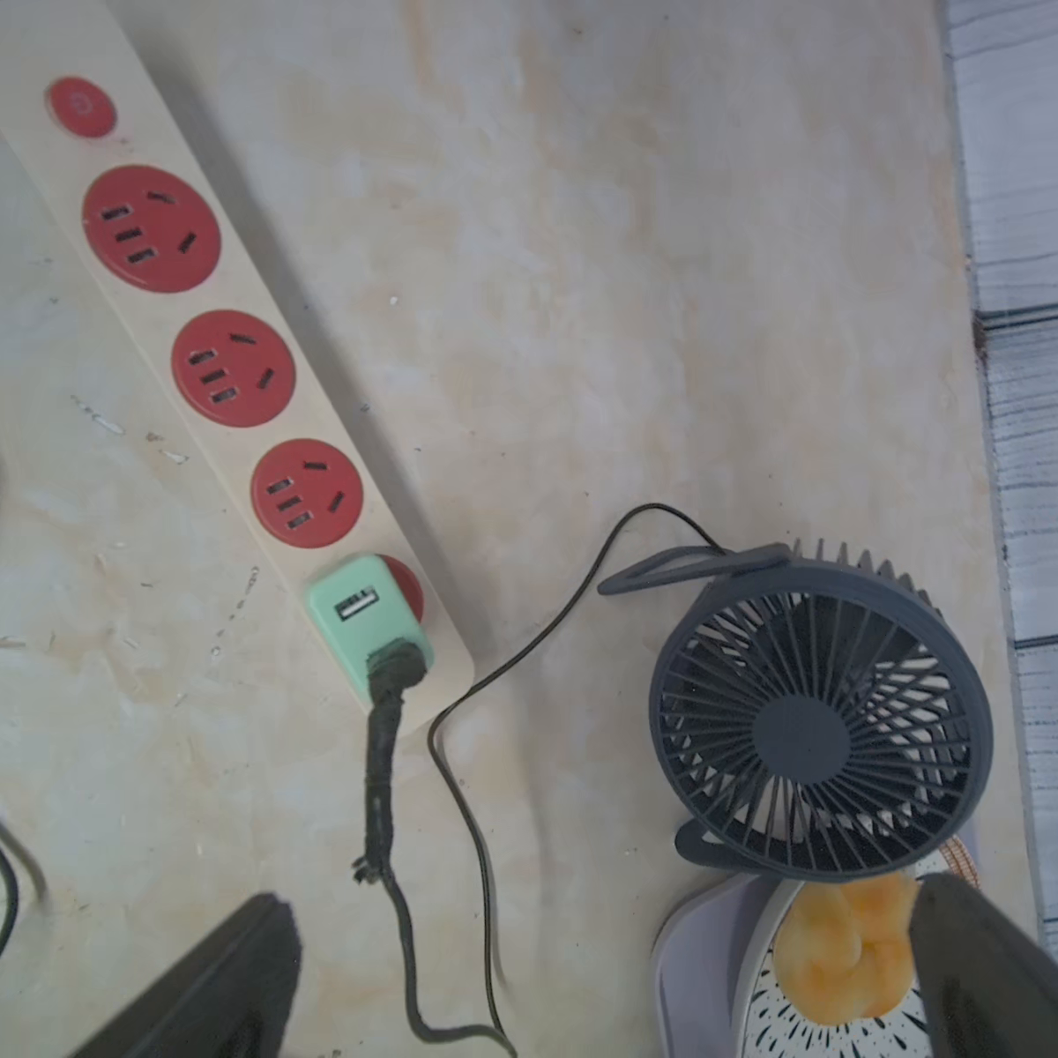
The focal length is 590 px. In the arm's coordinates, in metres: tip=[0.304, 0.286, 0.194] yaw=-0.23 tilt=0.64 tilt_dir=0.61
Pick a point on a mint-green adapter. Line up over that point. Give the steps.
Mint-green adapter: pixel (366, 618)
Spot straight below the gripper: (407, 695)
Gap right in the picture ≈ -0.022 m
Gap up in the picture ≈ 0.033 m
Picture right, in the arm's axes = (cos(yaw), sin(yaw)) = (cos(-0.23), sin(-0.23)) = (0.974, -0.228)
Picture up, in the arm's axes = (-sin(yaw), cos(yaw)) = (0.228, 0.974)
Move = gap right * picture right + gap up * picture up = -0.022 * (0.974, -0.228) + 0.033 * (0.228, 0.974) = (-0.014, 0.037) m
New position = tip + move = (0.304, 0.286) + (-0.014, 0.037) = (0.290, 0.323) m
Distance to move = sqrt((-0.014)^2 + 0.037^2) = 0.040 m
Lined up to begin with (within 0.02 m)? 0.040 >= 0.02, so no
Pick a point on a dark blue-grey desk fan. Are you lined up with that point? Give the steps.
Dark blue-grey desk fan: pixel (820, 706)
Spot straight below the gripper: (407, 695)
Gap right in the picture ≈ 0.142 m
Gap up in the picture ≈ -0.003 m
Picture right, in the arm's axes = (cos(yaw), sin(yaw)) = (cos(-0.23), sin(-0.23)) = (0.974, -0.228)
Picture up, in the arm's axes = (-sin(yaw), cos(yaw)) = (0.228, 0.974)
Move = gap right * picture right + gap up * picture up = 0.142 * (0.974, -0.228) + (-0.003) * (0.228, 0.974) = (0.138, -0.035) m
New position = tip + move = (0.304, 0.286) + (0.138, -0.035) = (0.442, 0.251) m
Distance to move = sqrt(0.138^2 + (-0.035)^2) = 0.142 m
Lined up (within 0.02 m)? 0.142 >= 0.02, so no
